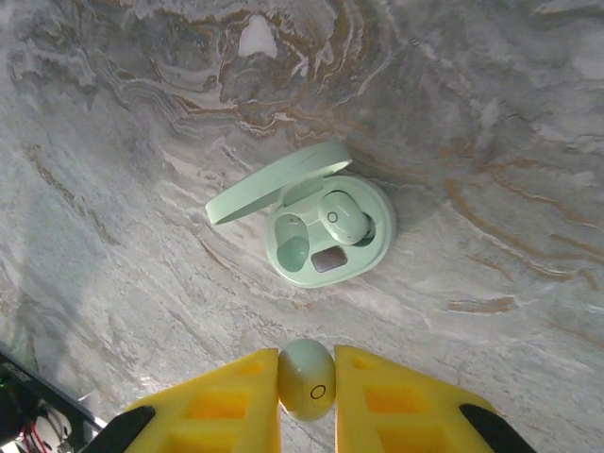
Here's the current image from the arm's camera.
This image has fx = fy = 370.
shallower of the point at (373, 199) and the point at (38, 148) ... point at (373, 199)
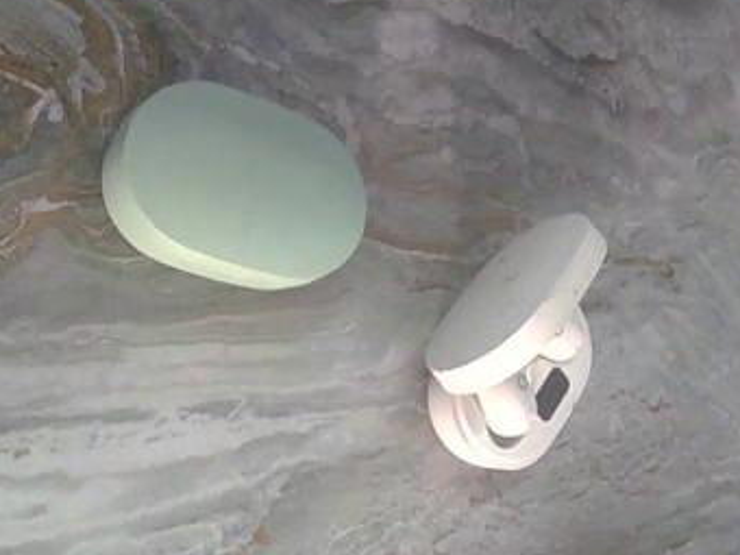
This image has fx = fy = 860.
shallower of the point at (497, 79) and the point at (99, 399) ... point at (99, 399)
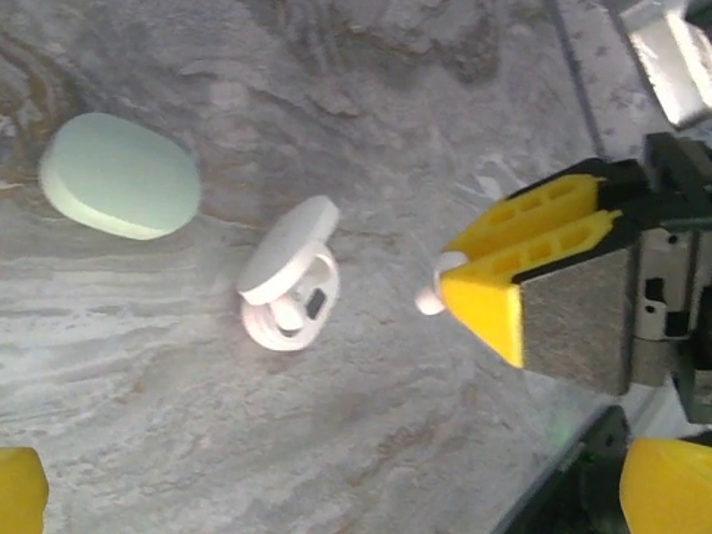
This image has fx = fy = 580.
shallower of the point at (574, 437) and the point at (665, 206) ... point at (665, 206)
